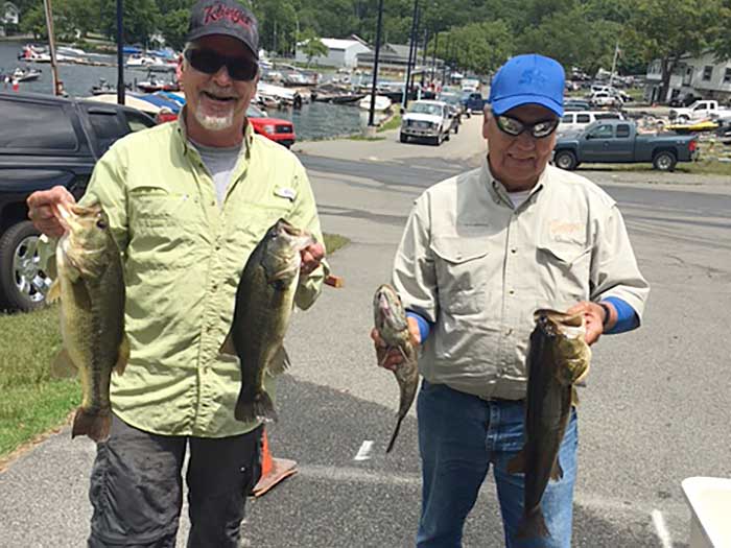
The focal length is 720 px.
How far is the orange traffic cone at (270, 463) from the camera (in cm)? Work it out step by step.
Opposite edges: (266, 432), (255, 497)
Physical size ≈ 38.1 cm
Apparent size = √((266 - 255)² + (497 - 432)²) = 66 px
Depth = focal length × physical size / apparent size = 720 × 38.1 / 66 = 415.6 cm
